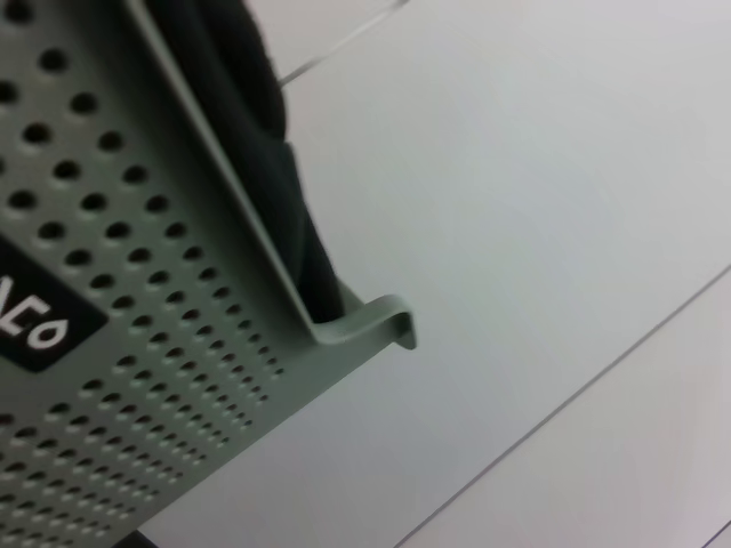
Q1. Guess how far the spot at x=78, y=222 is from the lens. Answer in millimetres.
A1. It's 150 millimetres away.

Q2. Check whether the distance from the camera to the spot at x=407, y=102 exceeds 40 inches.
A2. Nope

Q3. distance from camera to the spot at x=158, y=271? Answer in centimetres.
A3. Somewhere near 17.4 centimetres.

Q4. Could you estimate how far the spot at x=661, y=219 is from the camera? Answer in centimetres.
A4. I'd say 63.7 centimetres.

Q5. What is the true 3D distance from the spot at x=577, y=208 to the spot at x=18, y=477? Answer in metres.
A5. About 0.498 metres apart.

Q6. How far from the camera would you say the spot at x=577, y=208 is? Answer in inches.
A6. I'd say 23.2 inches.

